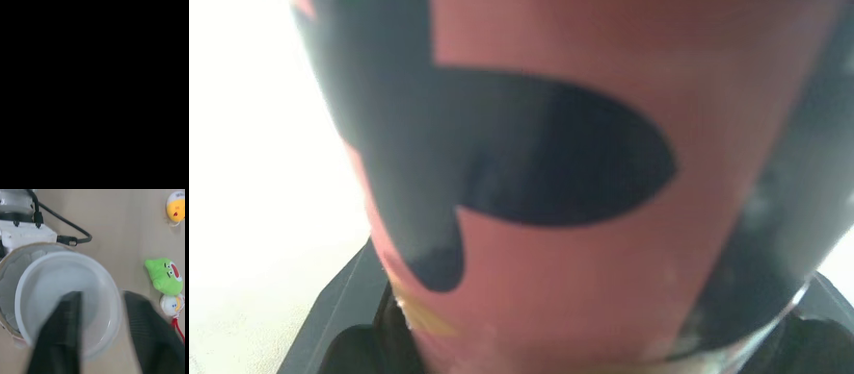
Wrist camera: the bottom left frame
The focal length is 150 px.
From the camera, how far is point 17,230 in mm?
133

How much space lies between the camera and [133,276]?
0.354 meters

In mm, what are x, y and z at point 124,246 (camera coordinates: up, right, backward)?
(80, 75, -355)

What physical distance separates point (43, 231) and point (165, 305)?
1.104 ft

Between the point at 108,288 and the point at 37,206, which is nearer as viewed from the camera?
the point at 108,288

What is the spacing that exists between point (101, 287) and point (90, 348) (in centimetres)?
4.0

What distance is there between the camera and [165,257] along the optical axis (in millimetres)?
434

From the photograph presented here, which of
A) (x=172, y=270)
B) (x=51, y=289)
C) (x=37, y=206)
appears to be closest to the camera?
(x=51, y=289)

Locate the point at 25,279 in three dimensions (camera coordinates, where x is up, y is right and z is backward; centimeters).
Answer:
(0.1, -3.8, -8.6)

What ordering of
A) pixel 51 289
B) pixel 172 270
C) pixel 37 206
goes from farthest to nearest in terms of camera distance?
pixel 172 270 → pixel 37 206 → pixel 51 289

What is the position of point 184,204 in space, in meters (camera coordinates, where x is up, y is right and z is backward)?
(0.225, 0.270, -0.447)

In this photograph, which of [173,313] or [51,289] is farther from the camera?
[173,313]

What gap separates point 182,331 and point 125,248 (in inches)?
11.17

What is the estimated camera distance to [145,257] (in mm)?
388

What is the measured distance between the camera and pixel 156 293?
0.387 meters

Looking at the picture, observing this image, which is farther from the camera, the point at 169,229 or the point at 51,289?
the point at 169,229

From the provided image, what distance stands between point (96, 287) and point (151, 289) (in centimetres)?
31.1

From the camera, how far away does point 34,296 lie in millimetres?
90

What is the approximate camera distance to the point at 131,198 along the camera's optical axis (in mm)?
400

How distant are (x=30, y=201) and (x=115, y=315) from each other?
181 millimetres

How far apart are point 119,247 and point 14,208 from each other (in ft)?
0.751

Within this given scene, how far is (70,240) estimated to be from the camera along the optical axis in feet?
0.567

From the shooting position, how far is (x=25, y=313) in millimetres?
85
